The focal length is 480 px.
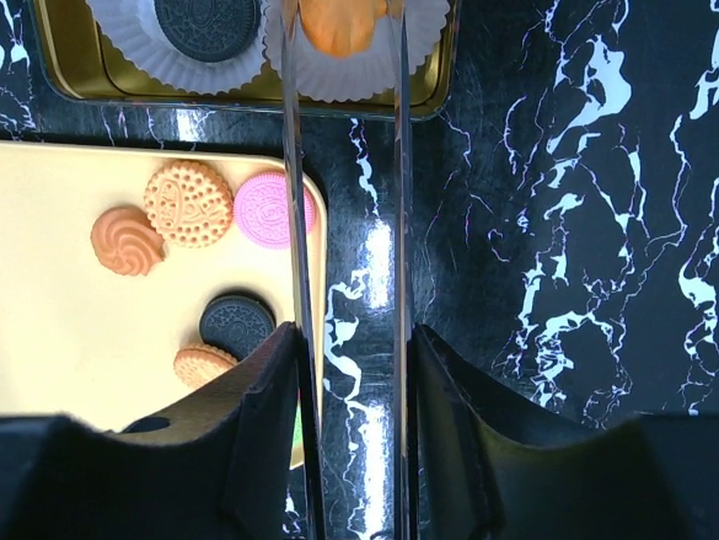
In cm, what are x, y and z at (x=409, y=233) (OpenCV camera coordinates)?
(2.9, -2.1, 27.5)

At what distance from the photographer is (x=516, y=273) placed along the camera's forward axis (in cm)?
28.7

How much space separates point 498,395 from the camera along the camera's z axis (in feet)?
0.292

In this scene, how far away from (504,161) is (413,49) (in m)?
0.084

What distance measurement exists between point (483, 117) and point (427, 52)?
57 millimetres

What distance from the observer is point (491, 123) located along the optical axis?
9.94 inches

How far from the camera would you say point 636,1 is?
0.227 metres

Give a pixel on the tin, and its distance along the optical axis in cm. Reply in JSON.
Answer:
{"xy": [245, 103], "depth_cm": 24.3}

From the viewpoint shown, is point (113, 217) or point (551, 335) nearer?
point (113, 217)

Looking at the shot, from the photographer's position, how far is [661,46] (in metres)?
0.235

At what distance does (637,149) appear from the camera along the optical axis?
255mm

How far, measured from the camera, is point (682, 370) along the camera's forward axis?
31.3 cm

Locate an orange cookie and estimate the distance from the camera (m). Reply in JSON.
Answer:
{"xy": [341, 7], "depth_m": 0.190}

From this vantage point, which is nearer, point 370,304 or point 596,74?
point 596,74

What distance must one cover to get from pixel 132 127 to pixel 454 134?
0.173 metres

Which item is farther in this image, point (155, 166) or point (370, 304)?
point (370, 304)

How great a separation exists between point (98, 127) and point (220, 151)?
0.067 meters

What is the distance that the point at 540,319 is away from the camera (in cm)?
29.9

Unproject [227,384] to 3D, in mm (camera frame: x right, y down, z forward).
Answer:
(-26, 23, 96)
